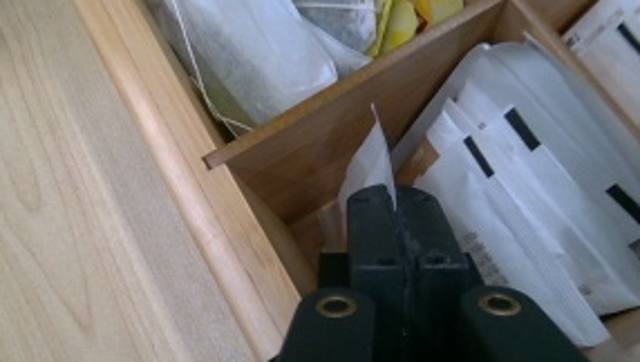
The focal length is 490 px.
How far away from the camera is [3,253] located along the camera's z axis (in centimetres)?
17.6

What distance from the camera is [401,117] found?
113mm

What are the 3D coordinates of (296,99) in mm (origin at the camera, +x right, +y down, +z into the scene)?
(-5, -19, 113)

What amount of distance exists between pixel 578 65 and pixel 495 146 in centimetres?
2.3

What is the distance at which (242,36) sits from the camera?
113 mm

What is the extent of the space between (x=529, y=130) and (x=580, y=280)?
3.2 cm

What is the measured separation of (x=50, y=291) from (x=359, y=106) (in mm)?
131

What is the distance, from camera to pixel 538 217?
0.099 m

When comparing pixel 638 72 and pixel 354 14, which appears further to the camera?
pixel 354 14

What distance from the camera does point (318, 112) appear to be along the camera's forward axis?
9.9 centimetres

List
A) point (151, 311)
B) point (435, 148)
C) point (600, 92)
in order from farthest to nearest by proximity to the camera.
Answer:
point (151, 311), point (435, 148), point (600, 92)

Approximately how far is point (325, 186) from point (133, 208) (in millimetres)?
77

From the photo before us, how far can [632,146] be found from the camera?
0.088 metres

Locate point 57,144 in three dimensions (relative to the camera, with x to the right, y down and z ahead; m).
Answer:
(-0.097, -0.014, 0.186)

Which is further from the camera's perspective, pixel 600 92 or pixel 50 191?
pixel 50 191

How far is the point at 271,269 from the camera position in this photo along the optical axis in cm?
8.9

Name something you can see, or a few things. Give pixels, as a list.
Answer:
- white tea sachet (370, 162)

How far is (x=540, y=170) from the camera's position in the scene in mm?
100
